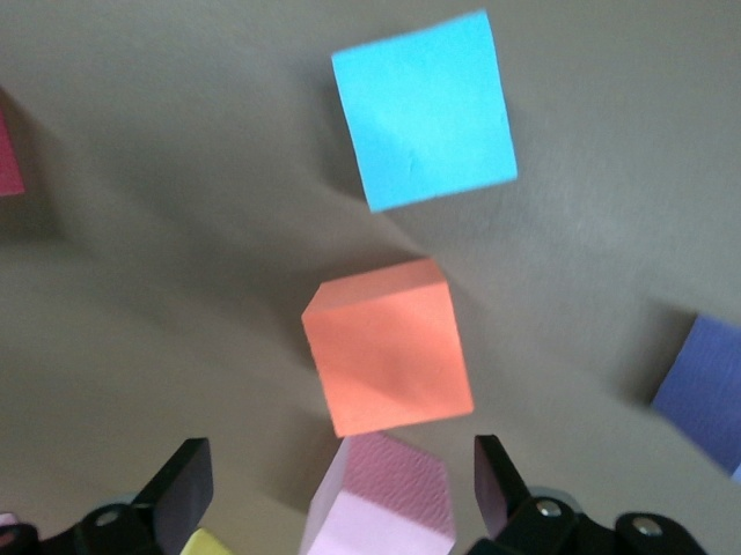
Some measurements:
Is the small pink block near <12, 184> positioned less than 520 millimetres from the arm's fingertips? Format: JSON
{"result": true}

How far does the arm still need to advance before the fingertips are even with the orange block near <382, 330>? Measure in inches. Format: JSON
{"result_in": 0.9}

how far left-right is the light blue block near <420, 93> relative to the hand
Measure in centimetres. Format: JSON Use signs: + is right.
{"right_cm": 2.9}

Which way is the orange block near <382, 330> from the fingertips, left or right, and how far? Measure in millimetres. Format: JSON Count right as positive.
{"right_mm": 15}

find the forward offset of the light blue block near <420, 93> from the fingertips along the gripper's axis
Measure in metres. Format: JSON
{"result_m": 0.017}

